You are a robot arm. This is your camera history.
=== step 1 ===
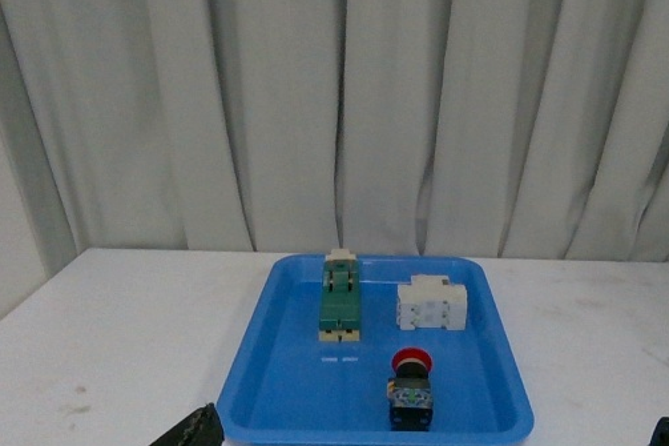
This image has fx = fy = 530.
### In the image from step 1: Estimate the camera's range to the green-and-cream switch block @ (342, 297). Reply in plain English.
583 millimetres.

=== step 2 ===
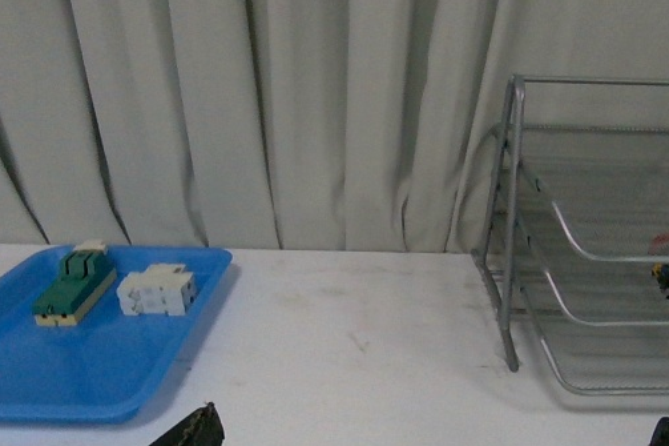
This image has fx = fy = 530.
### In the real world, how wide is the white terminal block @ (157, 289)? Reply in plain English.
Looks like 84 millimetres.

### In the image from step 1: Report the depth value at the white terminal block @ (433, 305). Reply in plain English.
The white terminal block @ (433, 305) sits about 570 millimetres away.

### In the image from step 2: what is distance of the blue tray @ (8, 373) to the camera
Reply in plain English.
That's 516 millimetres.

